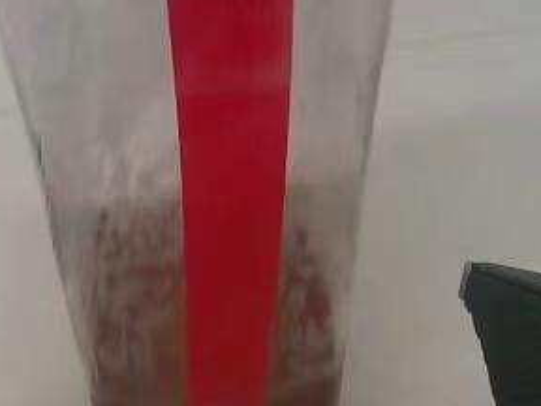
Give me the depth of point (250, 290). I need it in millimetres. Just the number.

105

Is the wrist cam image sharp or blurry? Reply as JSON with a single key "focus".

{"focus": "blurry"}

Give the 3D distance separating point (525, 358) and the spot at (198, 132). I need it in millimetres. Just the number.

47

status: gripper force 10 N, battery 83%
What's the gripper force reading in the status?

The gripper force reads 10 N.

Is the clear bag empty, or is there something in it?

something in it

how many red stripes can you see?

just one

